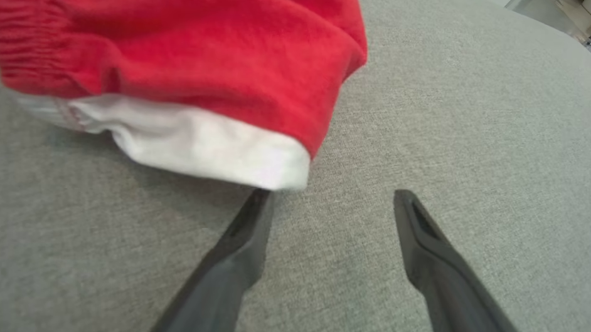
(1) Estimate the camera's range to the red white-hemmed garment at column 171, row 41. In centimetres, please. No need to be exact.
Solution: Roughly 10cm from the viewpoint.
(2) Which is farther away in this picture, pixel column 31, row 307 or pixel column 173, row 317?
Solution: Pixel column 31, row 307 is the farther one.
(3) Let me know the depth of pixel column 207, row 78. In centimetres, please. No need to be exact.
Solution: Its depth is about 9cm.
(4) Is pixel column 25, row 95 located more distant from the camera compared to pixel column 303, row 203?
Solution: no
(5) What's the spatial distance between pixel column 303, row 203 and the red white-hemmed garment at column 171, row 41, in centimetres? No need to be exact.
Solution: Roughly 8cm in a straight line.
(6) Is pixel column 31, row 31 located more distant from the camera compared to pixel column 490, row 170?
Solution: no
